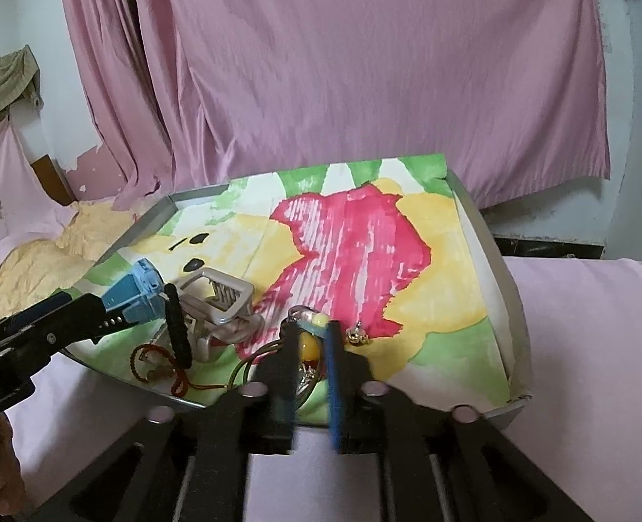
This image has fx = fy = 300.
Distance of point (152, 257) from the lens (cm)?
~29.1 cm

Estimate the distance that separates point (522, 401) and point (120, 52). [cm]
~153.4 cm

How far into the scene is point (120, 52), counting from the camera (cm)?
~83.6 cm

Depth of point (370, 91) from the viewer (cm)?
~75.5 cm

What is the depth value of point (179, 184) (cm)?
~100.9 cm

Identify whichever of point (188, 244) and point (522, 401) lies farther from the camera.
Point (188, 244)

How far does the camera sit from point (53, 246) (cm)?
~121.1 cm

